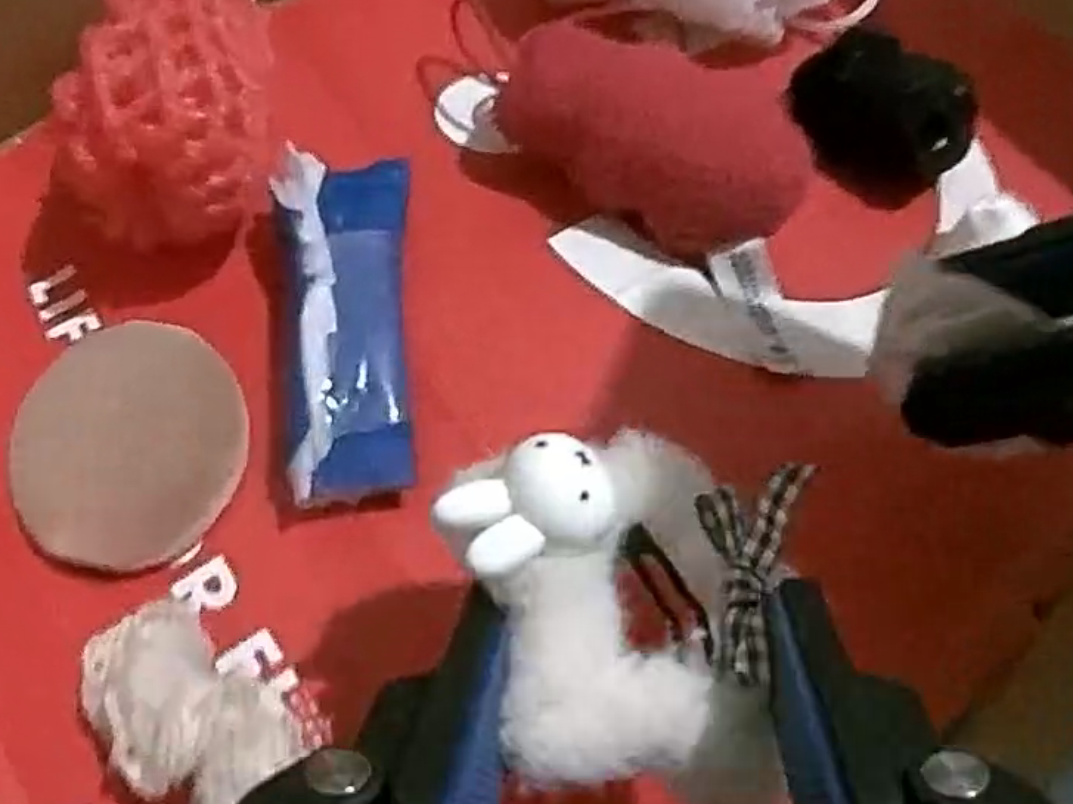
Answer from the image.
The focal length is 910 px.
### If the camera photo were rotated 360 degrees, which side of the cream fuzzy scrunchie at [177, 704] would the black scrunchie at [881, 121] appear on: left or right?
right

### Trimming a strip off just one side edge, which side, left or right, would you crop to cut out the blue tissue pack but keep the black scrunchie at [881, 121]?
left

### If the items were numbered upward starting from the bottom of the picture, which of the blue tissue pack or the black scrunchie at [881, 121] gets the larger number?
the black scrunchie

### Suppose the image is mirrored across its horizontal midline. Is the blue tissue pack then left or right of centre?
left

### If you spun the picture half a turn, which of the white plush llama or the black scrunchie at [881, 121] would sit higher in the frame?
the white plush llama

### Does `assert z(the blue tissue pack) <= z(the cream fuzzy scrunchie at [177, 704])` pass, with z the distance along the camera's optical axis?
no

